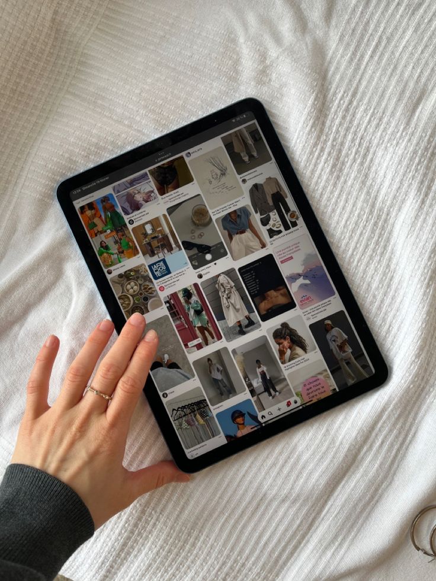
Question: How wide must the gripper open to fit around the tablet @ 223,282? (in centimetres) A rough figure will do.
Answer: 17 cm

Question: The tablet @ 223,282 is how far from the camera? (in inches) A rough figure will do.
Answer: 23 in

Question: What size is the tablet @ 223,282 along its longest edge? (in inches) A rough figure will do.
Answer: 10 in

